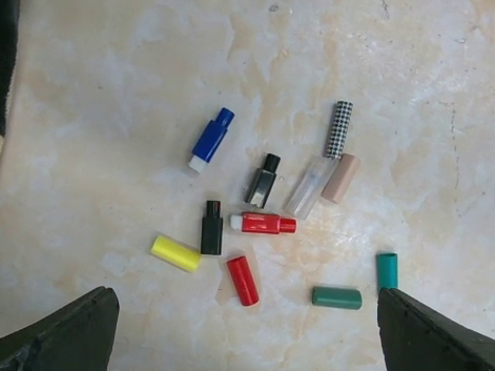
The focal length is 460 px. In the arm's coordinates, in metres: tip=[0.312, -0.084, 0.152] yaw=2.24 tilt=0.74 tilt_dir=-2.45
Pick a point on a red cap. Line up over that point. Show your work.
Red cap: at (240, 270)
Where the gripper would land: (249, 245)
Gap right in the image ≈ -0.005 m
Gap up in the image ≈ -0.015 m
Image right, in the arm's axes = (cos(yaw), sin(yaw)) = (cos(2.24), sin(2.24)) = (-0.620, 0.784)
Image up, in the arm's axes = (-sin(yaw), cos(yaw)) = (-0.784, -0.620)
Move = gap right × image right + gap up × image up = -0.005 × (-0.620, 0.784) + (-0.015) × (-0.784, -0.620) = (0.015, 0.005) m
Target = tip + move = (0.312, -0.084) + (0.015, 0.005) = (0.327, -0.079) m
Length of the move = √(0.015² + 0.005²) = 0.016 m
Lined up to begin with (within 0.02 m)? 0.016 < 0.02, so yes
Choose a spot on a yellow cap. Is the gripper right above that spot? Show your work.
Yellow cap: at (168, 249)
Where the gripper would land: (249, 245)
Gap right in the image ≈ -0.050 m
Gap up in the image ≈ -0.002 m
Image right, in the arm's axes = (cos(yaw), sin(yaw)) = (cos(2.24), sin(2.24)) = (-0.620, 0.784)
Image up, in the arm's axes = (-sin(yaw), cos(yaw)) = (-0.784, -0.620)
Move = gap right × image right + gap up × image up = -0.050 × (-0.620, 0.784) + (-0.002) × (-0.784, -0.620) = (0.033, -0.038) m
Target = tip + move = (0.312, -0.084) + (0.033, -0.038) = (0.345, -0.122) m
Length of the move = √(0.033² + (-0.038)²) = 0.050 m
Lined up (within 0.02 m)? 0.050 ≥ 0.02, so no
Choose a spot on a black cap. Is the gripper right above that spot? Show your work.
Black cap: at (270, 164)
Where the gripper would land: (249, 245)
Gap right in the image ≈ 0.013 m
Gap up in the image ≈ 0.051 m
Image right, in the arm's axes = (cos(yaw), sin(yaw)) = (cos(2.24), sin(2.24)) = (-0.620, 0.784)
Image up, in the arm's axes = (-sin(yaw), cos(yaw)) = (-0.784, -0.620)
Move = gap right × image right + gap up × image up = 0.013 × (-0.620, 0.784) + 0.051 × (-0.784, -0.620) = (-0.048, -0.021) m
Target = tip + move = (0.312, -0.084) + (-0.048, -0.021) = (0.264, -0.105) m
Length of the move = √((-0.048)² + (-0.021)²) = 0.052 m
Lined up (within 0.02 m)? 0.052 ≥ 0.02, so no
